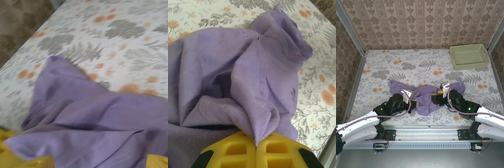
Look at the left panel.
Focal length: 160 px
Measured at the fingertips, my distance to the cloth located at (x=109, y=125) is 15.3 centimetres.
